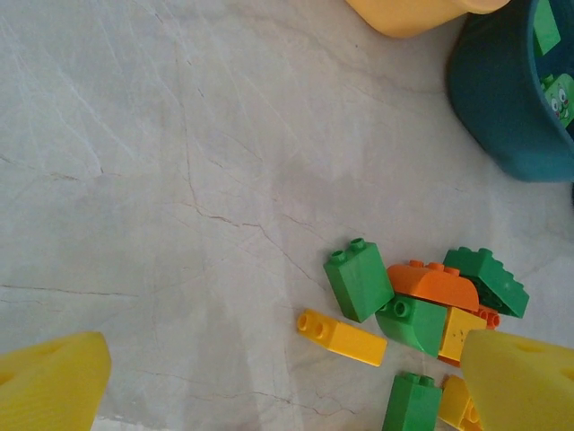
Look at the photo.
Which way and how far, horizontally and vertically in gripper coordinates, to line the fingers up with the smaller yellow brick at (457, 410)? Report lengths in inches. 4.8in to the right and 6.1in down.
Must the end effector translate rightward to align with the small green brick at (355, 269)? Yep.
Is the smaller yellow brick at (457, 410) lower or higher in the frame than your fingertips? Lower.
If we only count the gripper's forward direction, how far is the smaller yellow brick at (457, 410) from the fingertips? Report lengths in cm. 9.1cm.
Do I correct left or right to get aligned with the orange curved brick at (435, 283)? Right.
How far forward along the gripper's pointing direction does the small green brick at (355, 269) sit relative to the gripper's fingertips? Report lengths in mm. 104mm.
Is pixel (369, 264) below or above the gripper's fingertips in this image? Above.
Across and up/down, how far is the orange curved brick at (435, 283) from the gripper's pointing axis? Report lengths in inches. 3.7in to the right and 2.3in down.
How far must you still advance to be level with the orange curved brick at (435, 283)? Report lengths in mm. 107mm.
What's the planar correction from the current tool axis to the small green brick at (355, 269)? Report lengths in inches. 1.7in to the right and 1.8in down.
